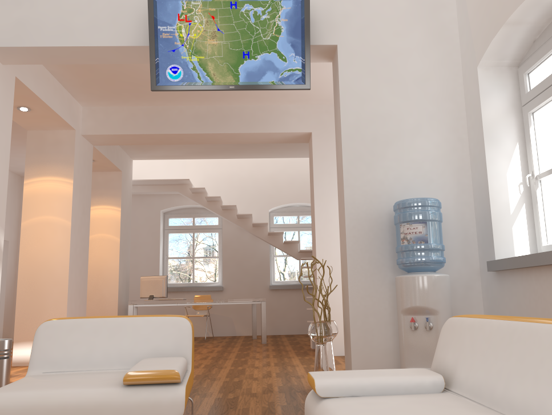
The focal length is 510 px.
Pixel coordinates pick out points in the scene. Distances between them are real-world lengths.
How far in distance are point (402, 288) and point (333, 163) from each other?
3.30m

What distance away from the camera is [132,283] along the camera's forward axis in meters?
10.5

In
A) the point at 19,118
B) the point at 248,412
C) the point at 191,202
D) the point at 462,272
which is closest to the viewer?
the point at 248,412

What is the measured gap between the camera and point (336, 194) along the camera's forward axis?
6.85 meters

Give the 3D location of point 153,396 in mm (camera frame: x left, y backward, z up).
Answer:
(573, -2361, -880)

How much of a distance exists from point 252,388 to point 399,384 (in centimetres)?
250

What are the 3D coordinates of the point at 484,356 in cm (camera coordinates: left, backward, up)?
(-77, -187, -55)

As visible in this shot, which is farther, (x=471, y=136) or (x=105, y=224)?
(x=105, y=224)

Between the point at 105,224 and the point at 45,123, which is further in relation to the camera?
the point at 105,224

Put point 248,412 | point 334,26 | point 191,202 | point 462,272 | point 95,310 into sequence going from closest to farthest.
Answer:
point 248,412, point 462,272, point 334,26, point 95,310, point 191,202

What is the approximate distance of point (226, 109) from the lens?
7.02 metres

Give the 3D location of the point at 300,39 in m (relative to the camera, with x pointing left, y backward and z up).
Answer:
(-0.21, -4.40, 1.45)

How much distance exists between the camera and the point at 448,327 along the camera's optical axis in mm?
2283

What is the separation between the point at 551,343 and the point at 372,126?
3.16 meters

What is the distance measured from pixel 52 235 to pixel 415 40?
4.89 m

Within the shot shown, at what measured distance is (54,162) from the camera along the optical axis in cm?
663

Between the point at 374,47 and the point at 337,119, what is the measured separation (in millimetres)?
724

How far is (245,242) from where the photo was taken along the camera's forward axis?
10658 millimetres

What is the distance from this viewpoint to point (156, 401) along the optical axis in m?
2.35

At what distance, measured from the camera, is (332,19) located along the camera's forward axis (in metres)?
4.62

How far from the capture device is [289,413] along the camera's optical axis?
3.32m

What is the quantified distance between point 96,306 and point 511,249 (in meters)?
6.76
